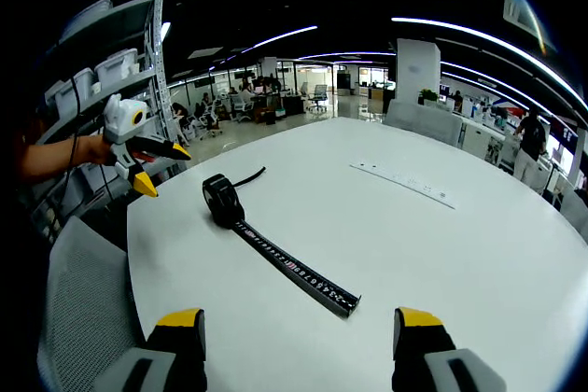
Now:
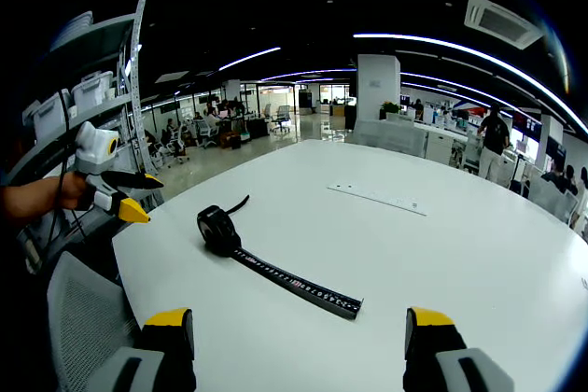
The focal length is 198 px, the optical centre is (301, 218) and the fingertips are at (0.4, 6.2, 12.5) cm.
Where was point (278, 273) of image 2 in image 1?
[275, 252]
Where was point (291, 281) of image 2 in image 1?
[286, 262]
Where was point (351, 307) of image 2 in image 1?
[345, 302]
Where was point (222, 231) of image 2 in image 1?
[223, 200]
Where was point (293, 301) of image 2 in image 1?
[284, 285]
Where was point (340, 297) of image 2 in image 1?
[335, 289]
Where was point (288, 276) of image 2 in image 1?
[284, 256]
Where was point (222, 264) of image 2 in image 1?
[223, 236]
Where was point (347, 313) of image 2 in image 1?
[340, 309]
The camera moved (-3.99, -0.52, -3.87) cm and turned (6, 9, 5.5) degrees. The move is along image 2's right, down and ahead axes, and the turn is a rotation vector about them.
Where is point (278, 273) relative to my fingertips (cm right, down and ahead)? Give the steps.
In image 1: (275, 252)
Lens distortion: small
With the camera's turn undone = (275, 252) rotated by (-6, -9, -5.5) degrees = (246, 279)
Parallax in x = 246 - 278 = -32 px
Pixels from centre = 246 - 301 = -55 px
Depth = (focal length · move right - pixels from centre · move ahead) / parallax = (198 · (-3.99) - (-55) · (-3.87)) / (-32) = (-790.02 - 212.85) / (-32) = -1002.87 / (-32) = 31.3 cm
Right of the camera ≈ -3.7 cm
Down from the camera ≈ 9.0 cm
Offset = (right, down, depth) - fingertips = (-3.7, 9.0, 31.3) - (0.4, 6.2, 12.5) = (-4.1, 2.8, 18.8) cm
Between the fingers? no
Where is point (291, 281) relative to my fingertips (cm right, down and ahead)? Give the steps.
In image 1: (286, 262)
Lens distortion: small
With the camera's turn undone = (286, 262) rotated by (-6, -9, -5.5) degrees = (259, 289)
Parallax in x = 259 - 291 = -32 px
Pixels from centre = 259 - 301 = -42 px
Depth = (focal length · move right - pixels from centre · move ahead) / parallax = (198 · (-3.99) - (-42) · (-3.87)) / (-32) = (-790.02 - 162.54) / (-32) = -952.56 / (-32) = 29.8 cm
Right of the camera ≈ -1.5 cm
Down from the camera ≈ 9.8 cm
Offset = (right, down, depth) - fingertips = (-1.5, 9.8, 29.8) - (0.4, 6.2, 12.5) = (-1.9, 3.6, 17.3) cm
Between the fingers? no
